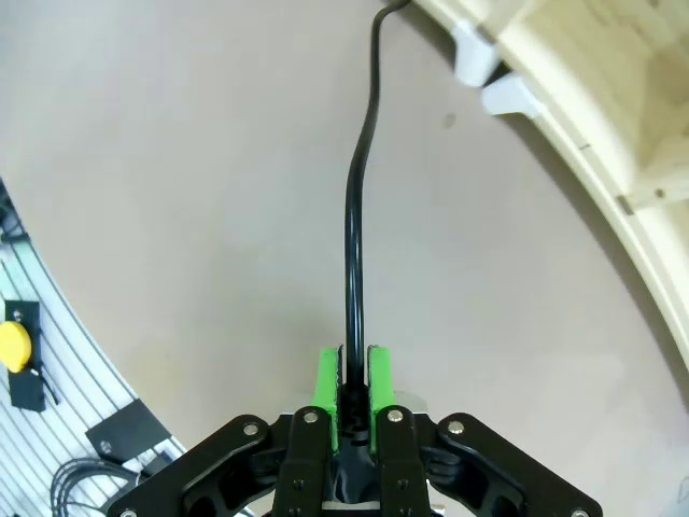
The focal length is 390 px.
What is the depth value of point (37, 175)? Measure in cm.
27.9
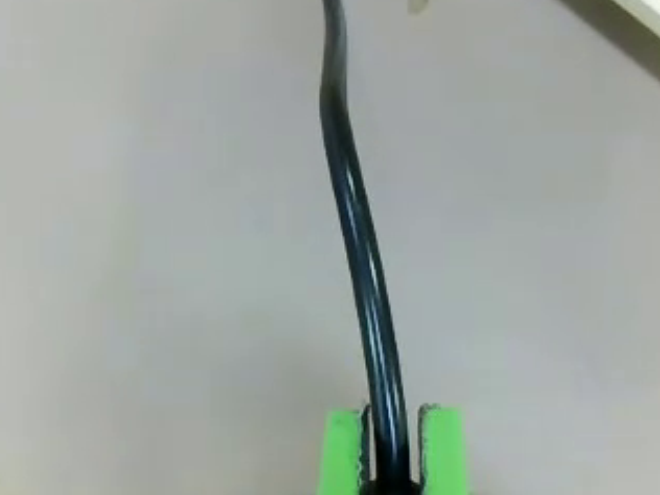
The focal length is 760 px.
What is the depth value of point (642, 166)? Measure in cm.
35.3
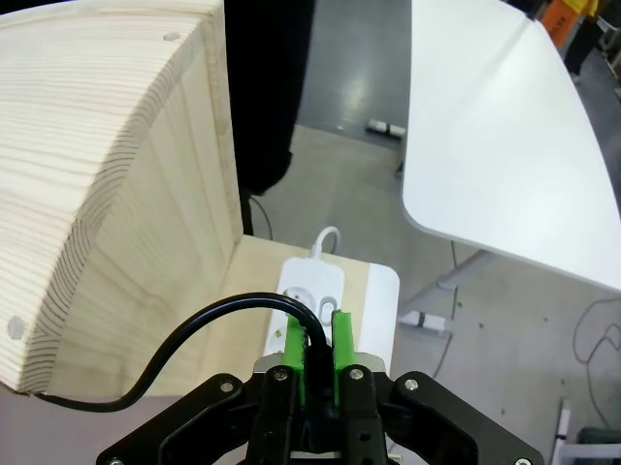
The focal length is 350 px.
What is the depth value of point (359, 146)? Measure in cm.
171.5
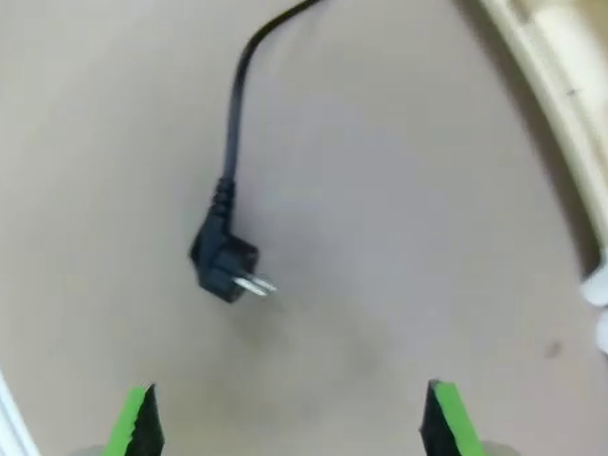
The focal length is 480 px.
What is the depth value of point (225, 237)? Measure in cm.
26.9
